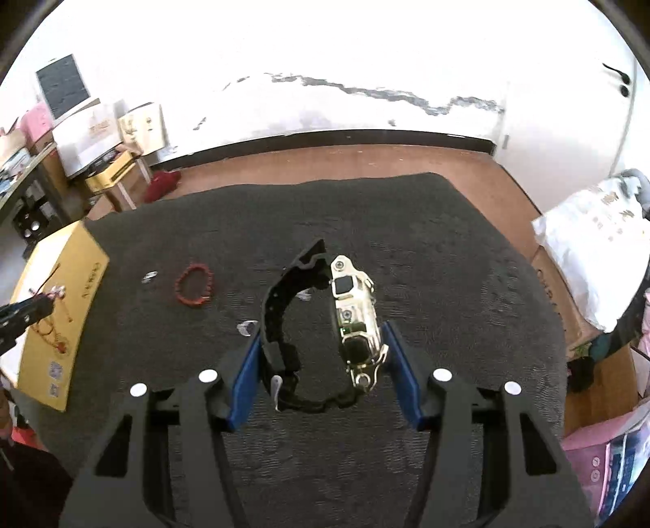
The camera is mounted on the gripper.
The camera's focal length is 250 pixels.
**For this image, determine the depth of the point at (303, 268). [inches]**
4.3

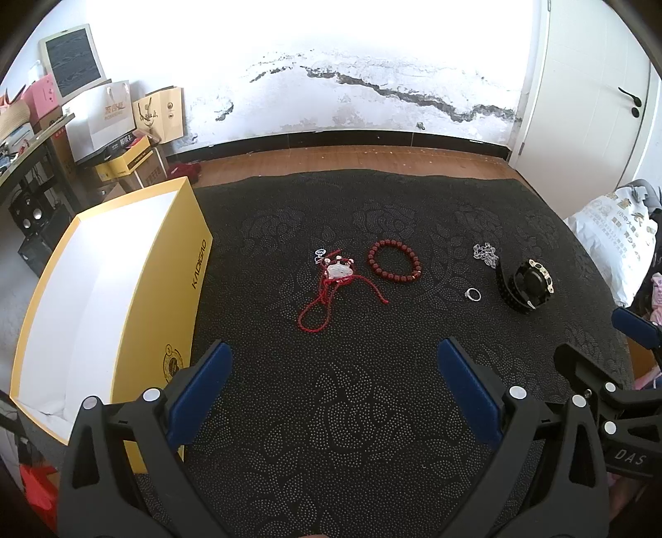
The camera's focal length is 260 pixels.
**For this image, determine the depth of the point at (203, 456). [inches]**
6.4

